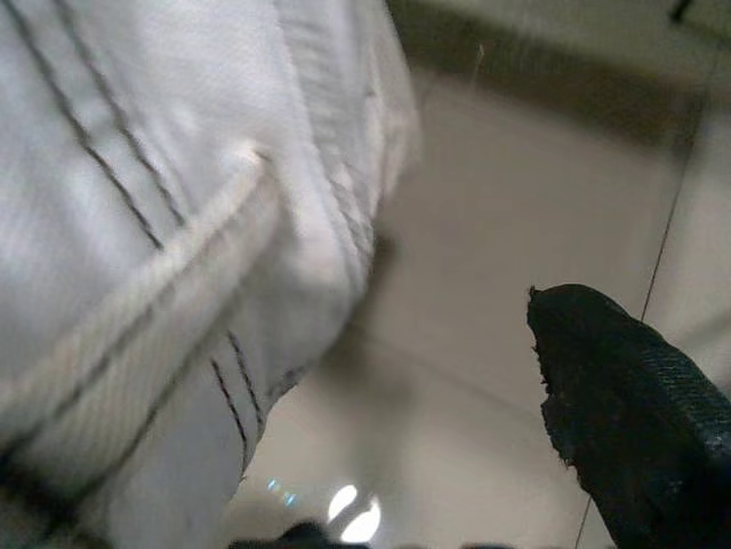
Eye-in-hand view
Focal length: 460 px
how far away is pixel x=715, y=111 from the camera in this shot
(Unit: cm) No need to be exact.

98 cm.

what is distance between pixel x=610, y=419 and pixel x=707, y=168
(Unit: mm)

1108 mm.

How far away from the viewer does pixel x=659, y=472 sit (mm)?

62 mm.

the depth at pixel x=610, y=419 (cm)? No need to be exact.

7 cm.

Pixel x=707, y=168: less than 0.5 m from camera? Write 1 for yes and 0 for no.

0

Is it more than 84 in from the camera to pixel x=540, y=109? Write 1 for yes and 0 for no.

0

